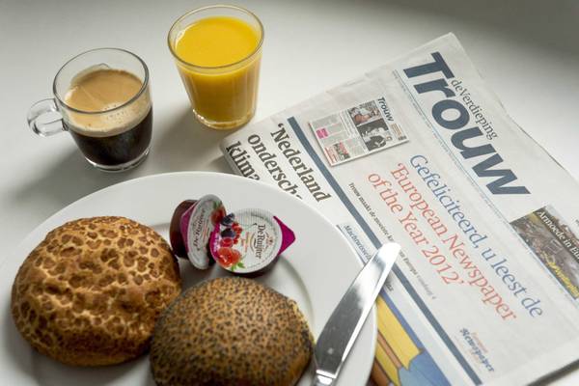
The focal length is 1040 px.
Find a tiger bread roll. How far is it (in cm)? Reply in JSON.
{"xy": [95, 290], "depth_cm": 61.4}
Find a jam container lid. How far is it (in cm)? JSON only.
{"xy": [249, 241], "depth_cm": 66.4}
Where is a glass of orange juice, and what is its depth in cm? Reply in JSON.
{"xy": [219, 63], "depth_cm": 74.4}
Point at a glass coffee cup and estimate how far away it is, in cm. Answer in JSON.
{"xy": [100, 108], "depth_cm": 71.4}
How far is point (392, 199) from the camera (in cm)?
72.0
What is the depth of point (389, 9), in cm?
82.1
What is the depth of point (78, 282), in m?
0.616
